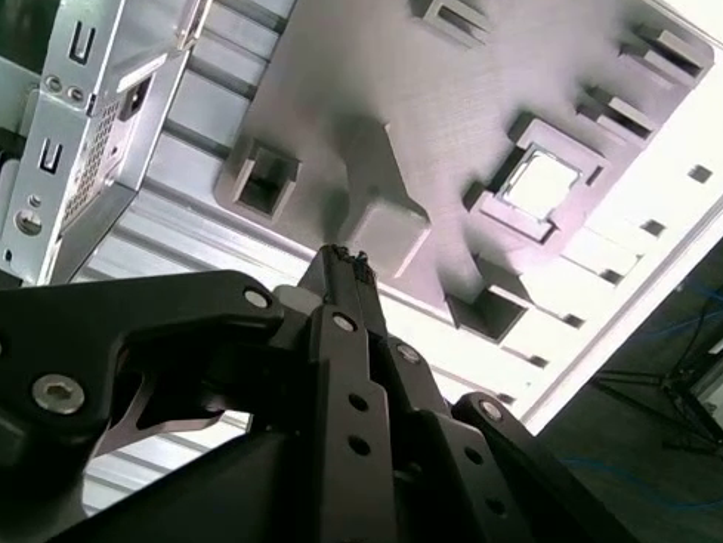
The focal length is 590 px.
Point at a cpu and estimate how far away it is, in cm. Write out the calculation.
Location: (543, 184)
Endpoints: (521, 210), (555, 158)
Apparent span = sqrt((555 - 521)^2 + (210 - 158)^2) = 62 px
Physical span: about 3.4 cm
Distance = focal length * physical span / apparent span = 590 * 3.4 / 62 = 32.4 cm
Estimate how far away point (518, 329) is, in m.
0.422
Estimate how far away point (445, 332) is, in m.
0.426
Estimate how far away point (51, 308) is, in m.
0.087
